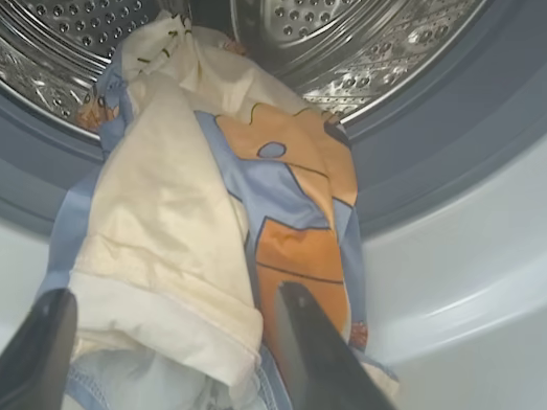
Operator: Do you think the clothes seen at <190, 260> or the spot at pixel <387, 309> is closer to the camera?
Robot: Out of the clothes seen at <190, 260> and the spot at pixel <387, 309>, closest to the camera is the clothes seen at <190, 260>.
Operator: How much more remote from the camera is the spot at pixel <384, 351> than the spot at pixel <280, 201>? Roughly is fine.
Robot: The spot at pixel <384, 351> is farther from the camera than the spot at pixel <280, 201> by 6 centimetres.
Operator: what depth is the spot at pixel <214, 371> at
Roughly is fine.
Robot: The spot at pixel <214, 371> appears at a camera distance of 20 centimetres.
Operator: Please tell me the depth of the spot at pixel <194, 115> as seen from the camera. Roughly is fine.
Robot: Relative to the camera, the spot at pixel <194, 115> sits at a depth of 25 centimetres.
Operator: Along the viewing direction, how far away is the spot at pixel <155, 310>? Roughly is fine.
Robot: The spot at pixel <155, 310> appears at a camera distance of 19 centimetres.
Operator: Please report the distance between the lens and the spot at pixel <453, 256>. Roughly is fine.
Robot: The spot at pixel <453, 256> sits 26 centimetres from the camera.
